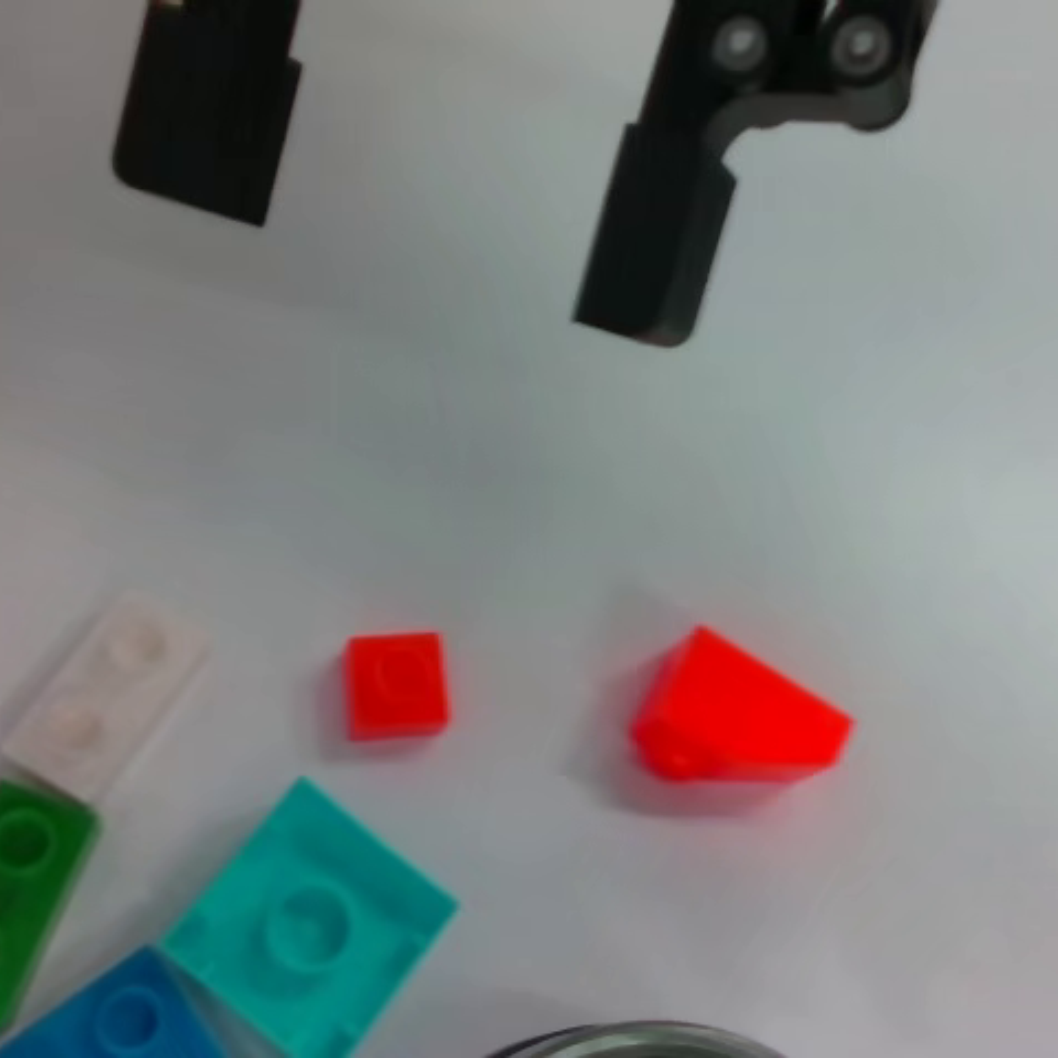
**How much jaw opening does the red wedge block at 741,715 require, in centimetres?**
3.1 centimetres

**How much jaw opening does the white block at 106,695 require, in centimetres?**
1.8 centimetres

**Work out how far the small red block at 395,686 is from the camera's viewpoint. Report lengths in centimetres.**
22.2 centimetres

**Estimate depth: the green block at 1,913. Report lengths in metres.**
0.197 metres

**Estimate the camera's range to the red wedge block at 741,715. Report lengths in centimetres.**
22.9 centimetres

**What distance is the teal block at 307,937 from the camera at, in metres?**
0.205 metres

